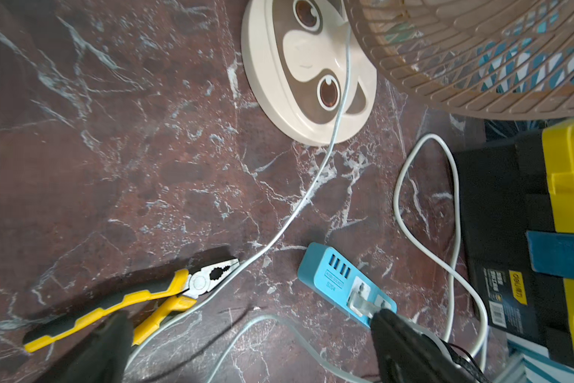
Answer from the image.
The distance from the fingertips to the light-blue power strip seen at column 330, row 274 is 23 cm.
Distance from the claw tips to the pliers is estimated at 16 cm.
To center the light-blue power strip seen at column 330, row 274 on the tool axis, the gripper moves 9 cm to the right and 14 cm down.
